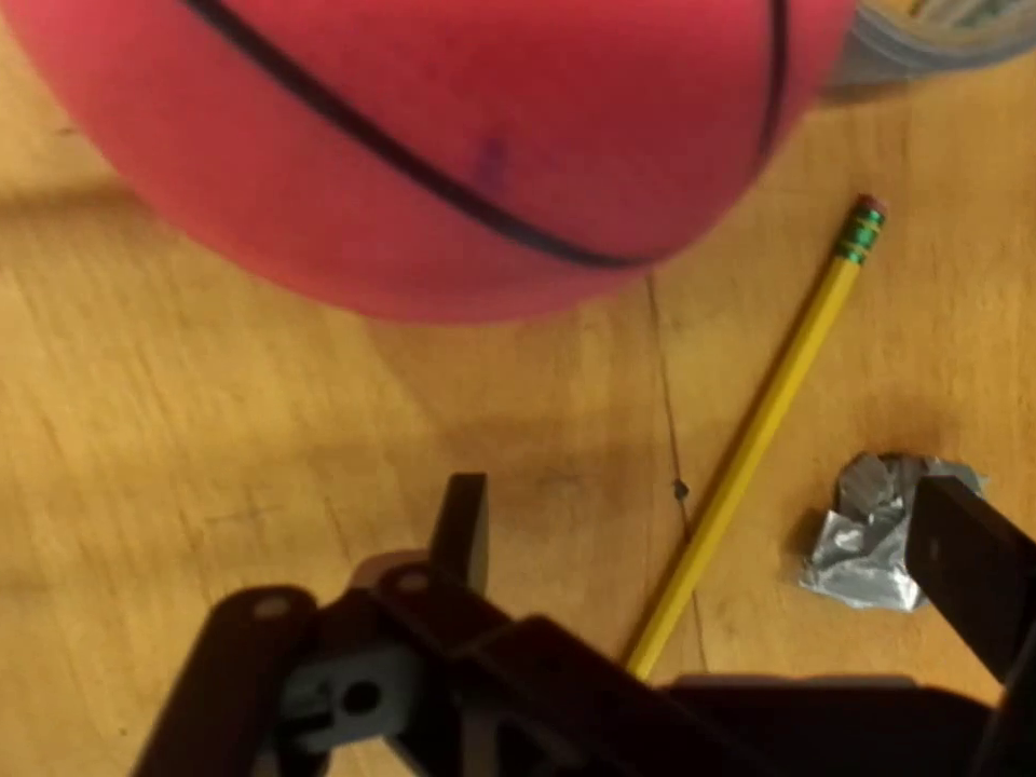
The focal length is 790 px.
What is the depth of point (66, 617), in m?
0.186
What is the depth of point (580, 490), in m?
0.216
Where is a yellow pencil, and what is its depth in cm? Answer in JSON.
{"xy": [868, 214], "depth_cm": 20.9}
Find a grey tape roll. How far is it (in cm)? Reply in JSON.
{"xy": [959, 36], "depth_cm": 15.9}
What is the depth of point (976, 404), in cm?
24.5
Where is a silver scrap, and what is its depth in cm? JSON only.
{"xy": [854, 570], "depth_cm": 22.9}
